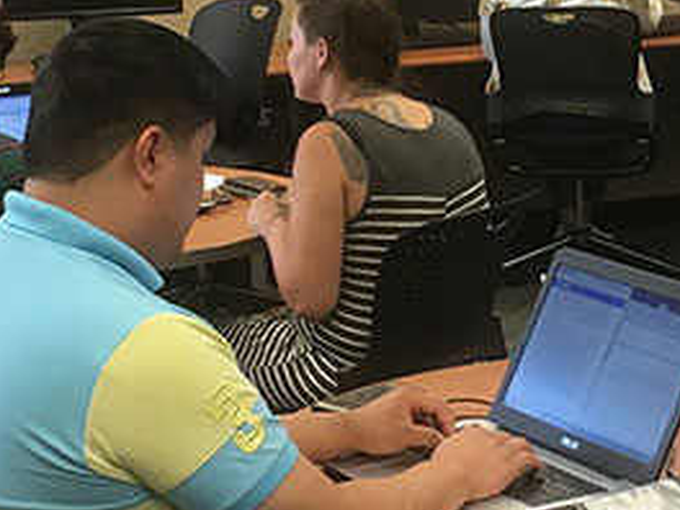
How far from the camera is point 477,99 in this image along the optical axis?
713 cm

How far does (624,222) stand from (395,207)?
13.4ft

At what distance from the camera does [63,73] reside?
2.29m

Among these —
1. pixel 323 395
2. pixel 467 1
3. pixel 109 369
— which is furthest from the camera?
pixel 467 1

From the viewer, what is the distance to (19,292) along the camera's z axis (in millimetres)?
2213

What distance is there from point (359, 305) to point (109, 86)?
143 cm

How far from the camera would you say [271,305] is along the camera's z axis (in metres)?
4.63

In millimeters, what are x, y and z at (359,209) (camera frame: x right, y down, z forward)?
(31, -68, 3674)

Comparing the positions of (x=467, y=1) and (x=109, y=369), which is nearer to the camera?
(x=109, y=369)

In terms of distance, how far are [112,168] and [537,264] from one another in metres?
4.67

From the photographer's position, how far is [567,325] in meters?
2.57

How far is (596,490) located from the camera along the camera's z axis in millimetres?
2425

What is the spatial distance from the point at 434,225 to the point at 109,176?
4.58 ft

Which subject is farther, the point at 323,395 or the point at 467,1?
the point at 467,1

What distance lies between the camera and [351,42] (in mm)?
3749

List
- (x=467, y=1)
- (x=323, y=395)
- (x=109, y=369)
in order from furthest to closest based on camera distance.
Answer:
(x=467, y=1)
(x=323, y=395)
(x=109, y=369)

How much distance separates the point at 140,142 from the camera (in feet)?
7.49

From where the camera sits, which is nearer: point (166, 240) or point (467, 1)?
point (166, 240)

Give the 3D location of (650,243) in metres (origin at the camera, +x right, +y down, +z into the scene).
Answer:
(0.97, -0.04, 7.49)

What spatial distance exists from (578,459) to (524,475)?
86 mm

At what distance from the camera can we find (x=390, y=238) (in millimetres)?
3647

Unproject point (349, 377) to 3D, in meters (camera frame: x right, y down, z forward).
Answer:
(0.01, 0.18, 3.66)

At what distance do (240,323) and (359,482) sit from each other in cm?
172
